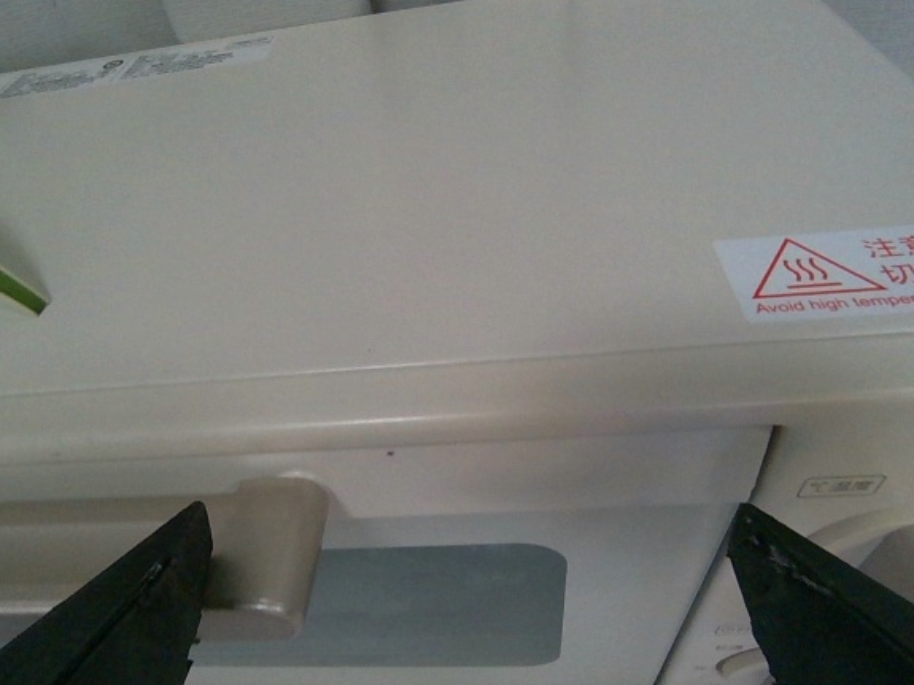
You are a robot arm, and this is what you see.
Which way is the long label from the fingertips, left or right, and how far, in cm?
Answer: left by 12.9 centimeters
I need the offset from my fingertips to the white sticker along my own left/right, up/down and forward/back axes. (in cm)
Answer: right by 6.5 centimeters / up by 3.0 centimeters / forward by 2.9 centimeters
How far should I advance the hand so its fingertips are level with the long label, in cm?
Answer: 20.1 centimeters
